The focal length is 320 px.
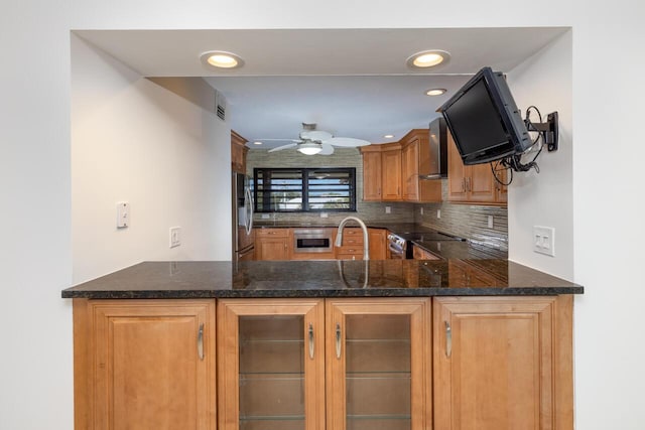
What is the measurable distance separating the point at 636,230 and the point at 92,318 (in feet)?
7.04

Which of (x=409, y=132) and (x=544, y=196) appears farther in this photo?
(x=409, y=132)

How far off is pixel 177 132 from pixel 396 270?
161 centimetres

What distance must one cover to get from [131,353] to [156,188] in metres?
0.93

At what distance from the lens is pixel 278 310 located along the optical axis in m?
1.22

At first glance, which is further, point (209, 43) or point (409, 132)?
point (409, 132)

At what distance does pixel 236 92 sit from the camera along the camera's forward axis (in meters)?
2.85

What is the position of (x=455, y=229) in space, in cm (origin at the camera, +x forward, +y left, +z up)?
(376, -156, -17)

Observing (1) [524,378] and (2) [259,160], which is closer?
(1) [524,378]

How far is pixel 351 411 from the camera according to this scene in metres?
1.31

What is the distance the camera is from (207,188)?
8.42 ft

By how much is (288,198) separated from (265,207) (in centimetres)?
46

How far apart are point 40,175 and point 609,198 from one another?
2.22m

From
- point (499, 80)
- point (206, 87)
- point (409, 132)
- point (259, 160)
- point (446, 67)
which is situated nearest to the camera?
point (499, 80)

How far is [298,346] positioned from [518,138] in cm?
118

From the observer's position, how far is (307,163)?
232 inches

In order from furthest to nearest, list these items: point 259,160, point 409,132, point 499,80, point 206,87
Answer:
point 259,160, point 409,132, point 206,87, point 499,80

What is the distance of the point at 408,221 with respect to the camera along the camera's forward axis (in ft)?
19.1

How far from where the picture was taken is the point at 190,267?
1608mm

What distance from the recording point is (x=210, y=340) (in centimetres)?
123

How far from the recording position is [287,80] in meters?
2.58

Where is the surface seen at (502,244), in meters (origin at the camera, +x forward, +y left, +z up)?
(2.64, -1.48, -0.24)

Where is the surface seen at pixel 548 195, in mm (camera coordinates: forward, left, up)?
(1382, -975, 83)
